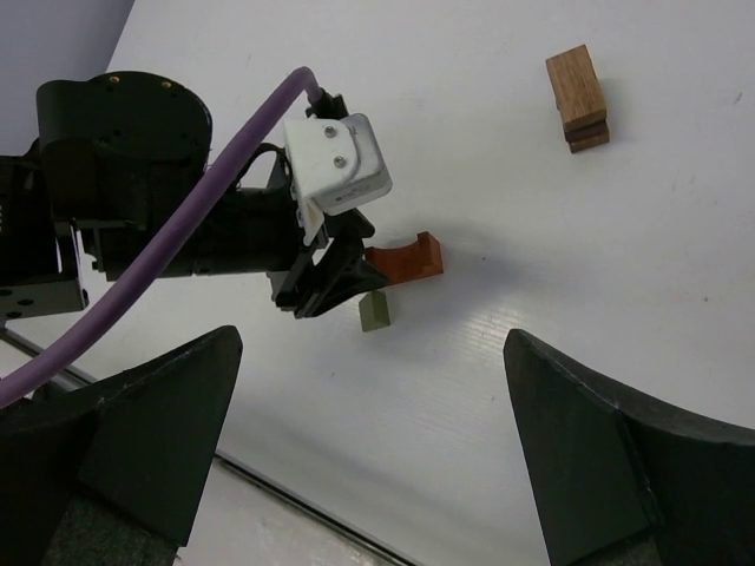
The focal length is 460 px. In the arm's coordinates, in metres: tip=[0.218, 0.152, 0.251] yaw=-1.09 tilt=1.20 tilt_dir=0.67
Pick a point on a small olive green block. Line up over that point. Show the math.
Small olive green block: at (373, 307)
Going straight down, the gripper lands at: (517, 383)
Offset right in the picture ≈ -0.113 m
Offset up in the picture ≈ 0.067 m
Picture right, in the arm's axes = (cos(yaw), sin(yaw)) = (cos(-1.09), sin(-1.09)) = (0.462, -0.887)
Picture up, in the arm's axes = (-sin(yaw), cos(yaw)) = (0.887, 0.462)
Move = offset right · picture right + offset up · picture up = -0.113 · (0.462, -0.887) + 0.067 · (0.887, 0.462) = (0.007, 0.131) m
Goal = tip + move = (0.218, 0.152) + (0.007, 0.131) = (0.225, 0.283) m
Length of the move = √(0.007² + 0.131²) = 0.131 m
Lined up already (within 0.02 m)? 0.131 ≥ 0.02, so no
